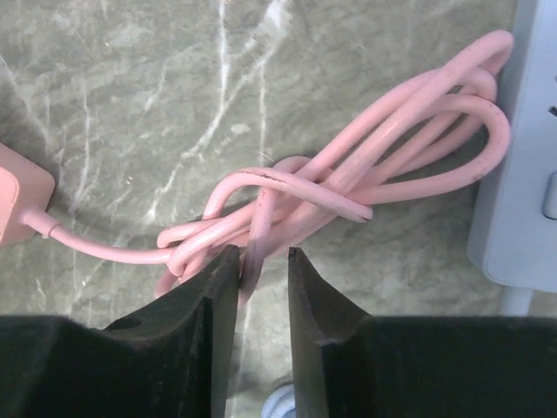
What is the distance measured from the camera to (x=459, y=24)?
0.163 metres

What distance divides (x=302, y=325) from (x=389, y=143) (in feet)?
0.255

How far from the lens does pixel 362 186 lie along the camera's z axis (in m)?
0.149

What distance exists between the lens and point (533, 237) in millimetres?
144

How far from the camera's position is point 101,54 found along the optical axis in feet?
0.641

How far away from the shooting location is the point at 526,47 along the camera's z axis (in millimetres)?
137

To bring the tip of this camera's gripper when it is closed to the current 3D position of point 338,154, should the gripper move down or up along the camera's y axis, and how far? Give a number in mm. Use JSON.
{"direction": "up", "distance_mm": 39}

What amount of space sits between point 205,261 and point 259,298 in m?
0.041

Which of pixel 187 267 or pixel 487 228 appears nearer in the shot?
pixel 487 228

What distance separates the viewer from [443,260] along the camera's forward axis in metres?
0.178

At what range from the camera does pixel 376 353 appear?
0.107 ft

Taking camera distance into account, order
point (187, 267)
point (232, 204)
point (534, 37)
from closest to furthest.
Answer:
point (534, 37), point (187, 267), point (232, 204)

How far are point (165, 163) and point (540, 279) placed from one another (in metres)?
0.176

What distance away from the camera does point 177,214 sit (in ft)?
0.657

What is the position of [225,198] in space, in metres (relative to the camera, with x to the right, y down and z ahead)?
(-0.023, -0.004, 0.166)

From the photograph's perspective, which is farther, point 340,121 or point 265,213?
point 340,121

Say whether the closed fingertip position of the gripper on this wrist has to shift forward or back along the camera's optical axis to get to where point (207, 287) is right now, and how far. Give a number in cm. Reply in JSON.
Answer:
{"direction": "back", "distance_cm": 5.1}

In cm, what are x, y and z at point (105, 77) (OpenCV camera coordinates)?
(-9.1, -6.9, 19.7)

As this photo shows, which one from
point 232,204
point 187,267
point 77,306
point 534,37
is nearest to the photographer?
point 534,37

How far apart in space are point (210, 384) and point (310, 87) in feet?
0.451

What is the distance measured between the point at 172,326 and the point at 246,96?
13.7 centimetres

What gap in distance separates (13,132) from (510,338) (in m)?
0.253

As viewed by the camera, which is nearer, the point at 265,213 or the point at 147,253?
the point at 265,213

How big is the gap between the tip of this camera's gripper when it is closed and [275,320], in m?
0.064

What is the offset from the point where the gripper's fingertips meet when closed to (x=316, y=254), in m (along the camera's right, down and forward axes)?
(0.025, 0.005, 0.040)

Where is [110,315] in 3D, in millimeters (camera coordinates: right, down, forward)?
(-97, 61, 217)

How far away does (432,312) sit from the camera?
18.2 centimetres
